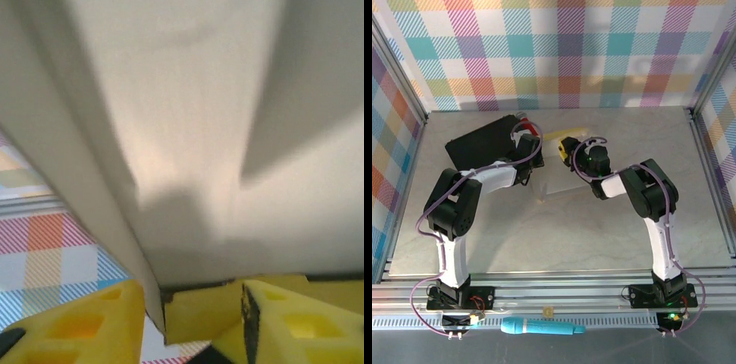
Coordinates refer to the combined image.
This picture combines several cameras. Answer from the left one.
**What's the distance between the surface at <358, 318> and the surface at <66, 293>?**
About 726 mm apart.

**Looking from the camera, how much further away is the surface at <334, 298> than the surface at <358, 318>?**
Around 107 mm, I think.

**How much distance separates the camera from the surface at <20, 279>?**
Its depth is about 704 mm.

